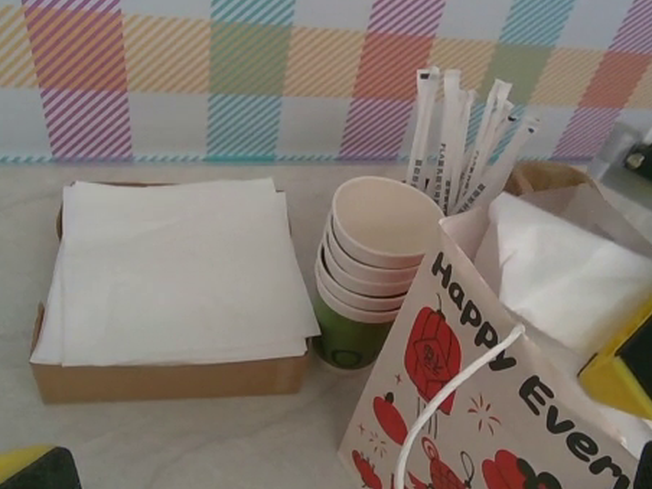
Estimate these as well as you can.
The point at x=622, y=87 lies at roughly 32.0 inches from the camera.
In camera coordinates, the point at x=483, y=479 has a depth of 11.6 inches.
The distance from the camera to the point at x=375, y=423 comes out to 15.4 inches.
